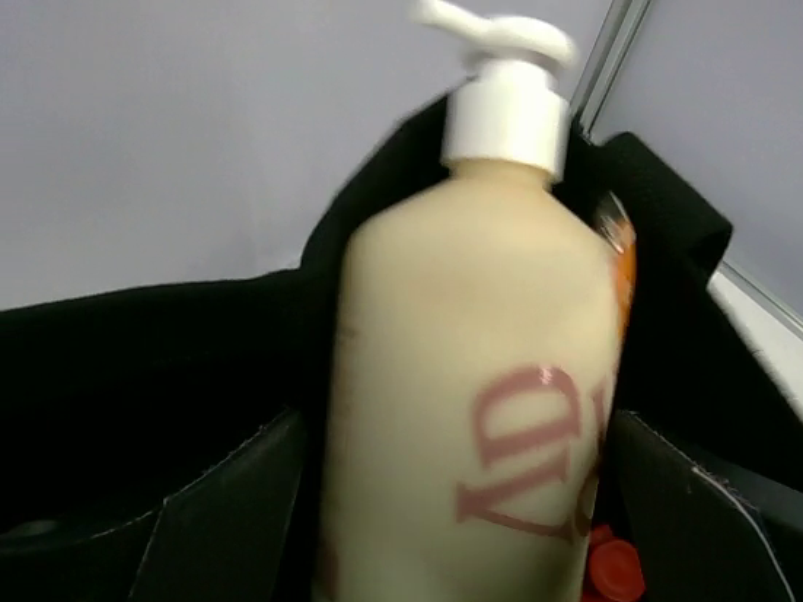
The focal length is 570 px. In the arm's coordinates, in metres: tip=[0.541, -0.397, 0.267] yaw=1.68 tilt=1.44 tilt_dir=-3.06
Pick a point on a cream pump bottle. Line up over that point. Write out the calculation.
Cream pump bottle: pixel (467, 335)
Going straight down, the gripper lands at: (461, 428)
Offset right in the picture ≈ -0.007 m
Offset up in the picture ≈ 0.002 m
Picture right, in the arm's axes = (cos(yaw), sin(yaw)) = (cos(1.68), sin(1.68)) = (-0.109, 0.994)
Picture up, in the arm's axes = (-sin(yaw), cos(yaw)) = (-0.994, -0.109)
Move = offset right × picture right + offset up × picture up = -0.007 × (-0.109, 0.994) + 0.002 × (-0.994, -0.109) = (-0.001, -0.007) m
Goal = tip + move = (0.541, -0.397) + (-0.001, -0.007) = (0.540, -0.404) m
Length of the move = √((-0.001)² + (-0.007)²) = 0.007 m
Lined up before moving (within 0.02 m)? 0.007 < 0.02, so yes
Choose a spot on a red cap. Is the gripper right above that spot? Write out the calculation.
Red cap: pixel (605, 573)
Going straight down, the gripper lands at: (461, 428)
Offset right in the picture ≈ 0.057 m
Offset up in the picture ≈ -0.024 m
Picture right, in the arm's axes = (cos(yaw), sin(yaw)) = (cos(1.68), sin(1.68)) = (-0.109, 0.994)
Picture up, in the arm's axes = (-sin(yaw), cos(yaw)) = (-0.994, -0.109)
Move = offset right × picture right + offset up × picture up = 0.057 × (-0.109, 0.994) + (-0.024) × (-0.994, -0.109) = (0.018, 0.059) m
Goal = tip + move = (0.541, -0.397) + (0.018, 0.059) = (0.559, -0.338) m
Length of the move = √(0.018² + 0.059²) = 0.062 m
Lined up (within 0.02 m)? 0.062 ≥ 0.02, so no
